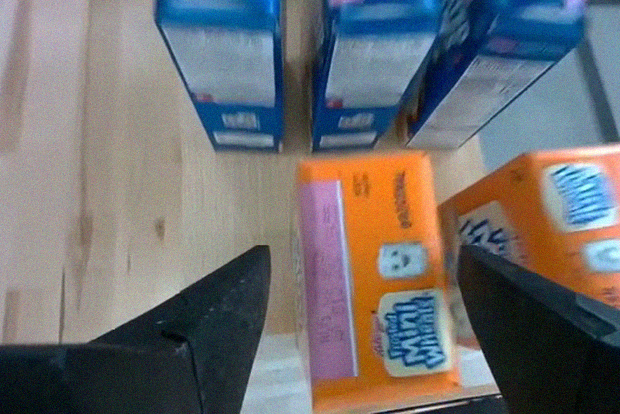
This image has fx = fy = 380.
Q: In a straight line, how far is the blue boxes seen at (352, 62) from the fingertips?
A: Approximately 8.2 cm.
